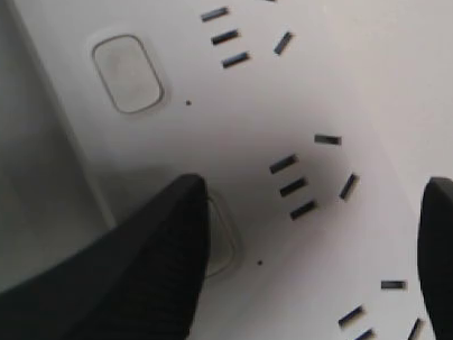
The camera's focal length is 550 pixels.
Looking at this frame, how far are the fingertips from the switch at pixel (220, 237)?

approx. 2.5cm

